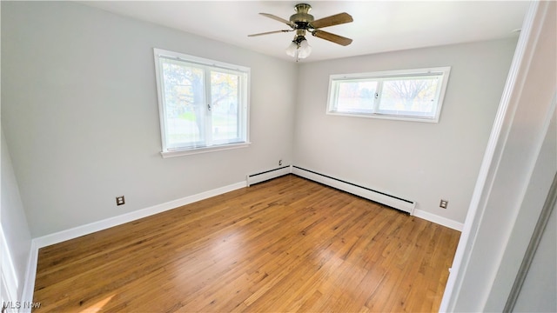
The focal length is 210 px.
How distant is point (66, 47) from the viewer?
1.89m

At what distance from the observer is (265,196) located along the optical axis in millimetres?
3344

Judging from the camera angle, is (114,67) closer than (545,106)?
No

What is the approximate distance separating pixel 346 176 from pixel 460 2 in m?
2.56

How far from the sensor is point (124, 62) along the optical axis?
2193mm

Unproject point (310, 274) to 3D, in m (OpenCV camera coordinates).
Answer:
(0.28, 1.05, 1.86)

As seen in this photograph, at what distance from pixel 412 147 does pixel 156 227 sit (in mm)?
3420

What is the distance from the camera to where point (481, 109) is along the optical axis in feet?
7.68

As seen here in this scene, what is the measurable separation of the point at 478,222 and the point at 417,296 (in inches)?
70.6

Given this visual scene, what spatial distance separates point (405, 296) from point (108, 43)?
11.6 ft

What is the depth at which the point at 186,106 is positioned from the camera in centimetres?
275

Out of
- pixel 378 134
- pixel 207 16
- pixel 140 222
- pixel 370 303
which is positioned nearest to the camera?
pixel 370 303

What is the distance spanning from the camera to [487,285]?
1.34ft

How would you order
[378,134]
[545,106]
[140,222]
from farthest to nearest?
1. [378,134]
2. [140,222]
3. [545,106]

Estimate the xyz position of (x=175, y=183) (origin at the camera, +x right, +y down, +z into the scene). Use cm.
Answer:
(-140, 36, 284)

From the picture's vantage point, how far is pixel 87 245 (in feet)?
6.86

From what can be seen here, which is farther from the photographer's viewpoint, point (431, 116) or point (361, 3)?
point (431, 116)

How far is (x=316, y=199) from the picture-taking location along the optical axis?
10.9 ft

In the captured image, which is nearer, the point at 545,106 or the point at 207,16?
the point at 545,106

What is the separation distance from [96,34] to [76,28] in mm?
138

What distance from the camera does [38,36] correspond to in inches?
69.8

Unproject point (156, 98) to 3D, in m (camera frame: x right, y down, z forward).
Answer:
(-1.44, -0.68, 2.46)

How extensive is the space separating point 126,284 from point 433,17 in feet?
11.3
